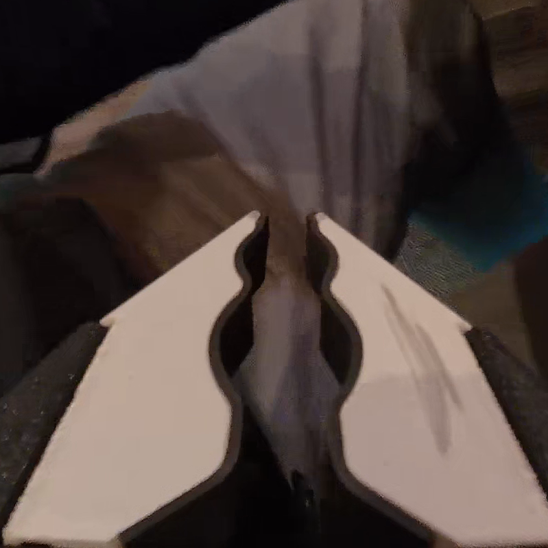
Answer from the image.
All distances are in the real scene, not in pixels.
Give me the direct distance from the spot at pixel (189,415) to the spot at pixel (345,490). No need to be exact.
About 1 in apart.
Please estimate how far the spot at pixel (478,478) lies from the spot at pixel (96,86). No need to be exact.
That's roughly 9 in.
What depth would a depth sensor at the camera report for the spot at pixel (291,101)? No need to be exact.
Around 13 in.
Find the distance between the spot at pixel (101,365) and the camera. No need to be exact.
Roughly 3 in from the viewpoint.
camera to the spot at pixel (345,490) distance pls
No need to be exact.
It's 3 in away.
Is the spot at pixel (189,415) at a shallower depth than the spot at pixel (96,86)? (yes/no)
Yes
Work out how far the spot at pixel (478,478) is from the camera's viewpoint. No need to be exact.
Close to 3 in.
